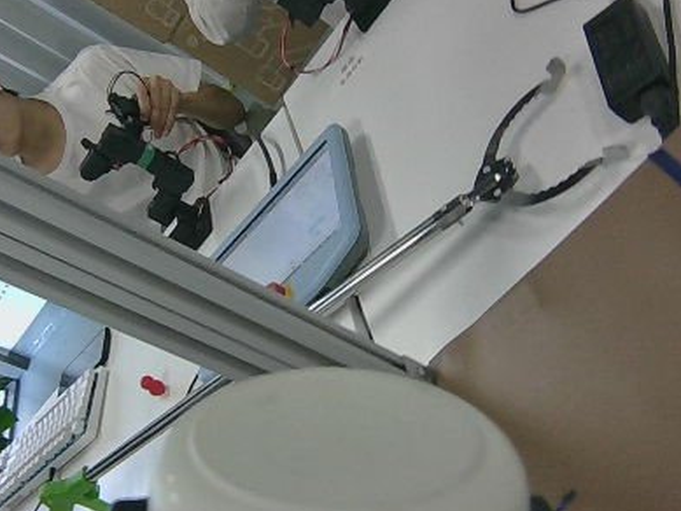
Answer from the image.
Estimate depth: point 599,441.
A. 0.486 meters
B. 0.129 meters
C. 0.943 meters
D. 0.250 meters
A. 0.486 meters
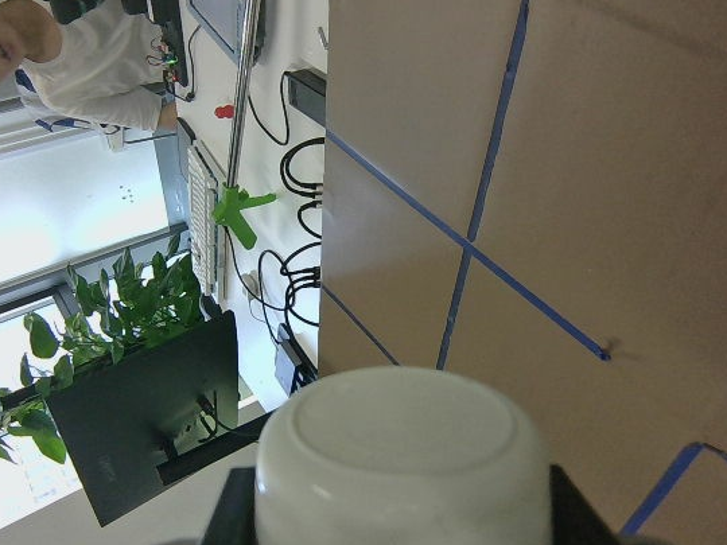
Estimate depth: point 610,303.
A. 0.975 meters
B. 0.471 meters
B. 0.471 meters
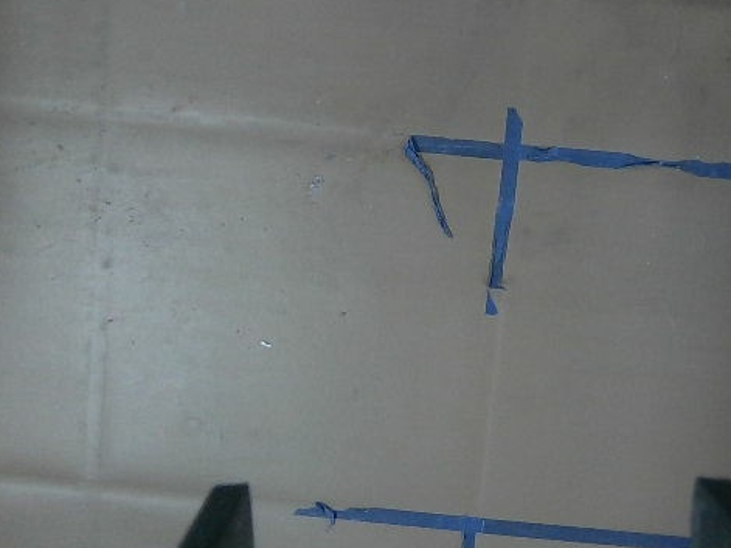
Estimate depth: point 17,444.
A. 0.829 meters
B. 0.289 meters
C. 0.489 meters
C. 0.489 meters
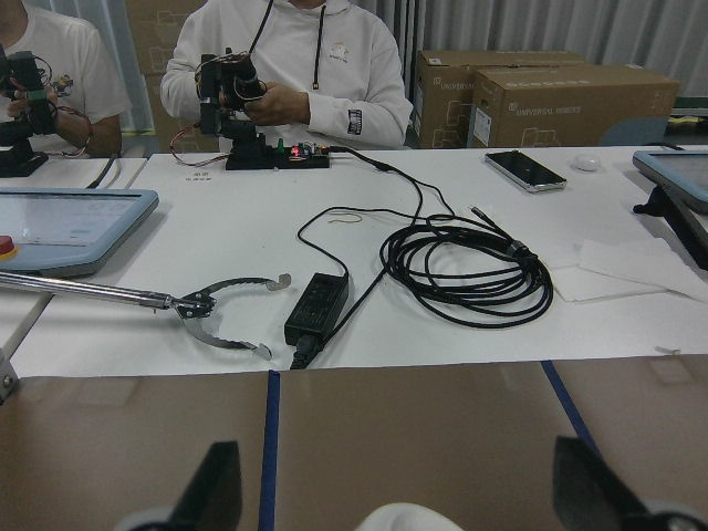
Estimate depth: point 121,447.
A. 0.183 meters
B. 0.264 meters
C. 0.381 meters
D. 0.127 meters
C. 0.381 meters
